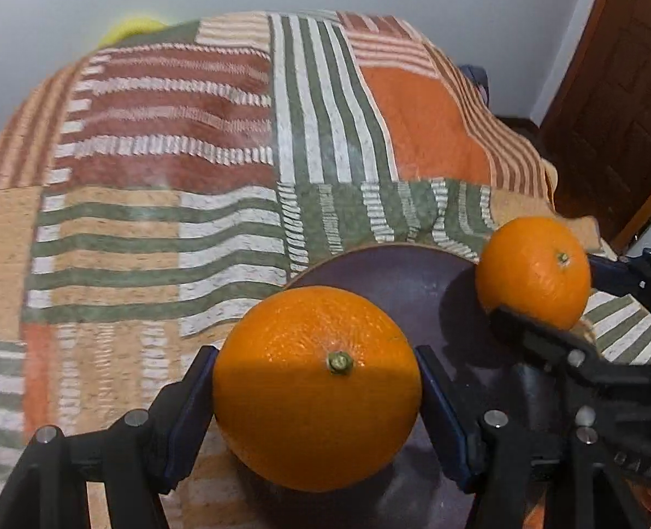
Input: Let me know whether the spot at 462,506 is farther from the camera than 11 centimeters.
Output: Yes.
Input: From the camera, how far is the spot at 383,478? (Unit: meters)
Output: Maybe 0.146 meters.
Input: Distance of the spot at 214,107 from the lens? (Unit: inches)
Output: The spot at 214,107 sits about 10.3 inches away.
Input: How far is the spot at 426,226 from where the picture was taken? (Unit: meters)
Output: Somewhere near 0.269 meters.
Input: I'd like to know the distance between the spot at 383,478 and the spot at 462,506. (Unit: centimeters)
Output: 4.9 centimeters
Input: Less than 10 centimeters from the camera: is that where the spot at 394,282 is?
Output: No.
